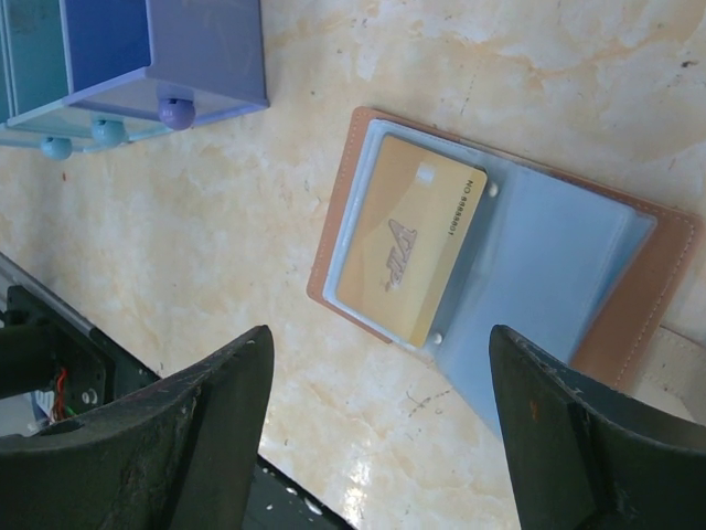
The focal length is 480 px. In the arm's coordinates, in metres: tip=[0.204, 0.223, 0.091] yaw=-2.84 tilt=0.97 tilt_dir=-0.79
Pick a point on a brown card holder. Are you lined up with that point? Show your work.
Brown card holder: at (609, 356)
Spot straight below the gripper: (468, 310)
Offset right in the picture ≈ 0.054 m
Offset up in the picture ≈ -0.016 m
Picture right, in the arm's axes = (cos(yaw), sin(yaw)) = (cos(-2.84), sin(-2.84)) = (-0.955, -0.297)
Picture up, in the arm's axes = (-sin(yaw), cos(yaw)) = (0.297, -0.955)
Move = offset right × picture right + offset up × picture up = 0.054 × (-0.955, -0.297) + (-0.016) × (0.297, -0.955) = (-0.056, -0.001) m
Target = tip + move = (0.204, 0.223) + (-0.056, -0.001) = (0.148, 0.222) m
Length of the move = √((-0.056)² + (-0.001)²) = 0.056 m
Lined up (within 0.02 m)? 0.056 ≥ 0.02, so no
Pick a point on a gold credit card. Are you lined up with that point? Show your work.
Gold credit card: at (424, 187)
Spot straight below the gripper: (468, 310)
Offset right in the picture ≈ -0.021 m
Offset up in the picture ≈ 0.054 m
Picture right, in the arm's axes = (cos(yaw), sin(yaw)) = (cos(-2.84), sin(-2.84)) = (-0.955, -0.297)
Picture up, in the arm's axes = (-sin(yaw), cos(yaw)) = (0.297, -0.955)
Move = offset right × picture right + offset up × picture up = -0.021 × (-0.955, -0.297) + 0.054 × (0.297, -0.955) = (0.036, -0.045) m
Target = tip + move = (0.204, 0.223) + (0.036, -0.045) = (0.240, 0.178) m
Length of the move = √(0.036² + (-0.045)²) = 0.058 m
Lined up (within 0.02 m)? 0.058 ≥ 0.02, so no
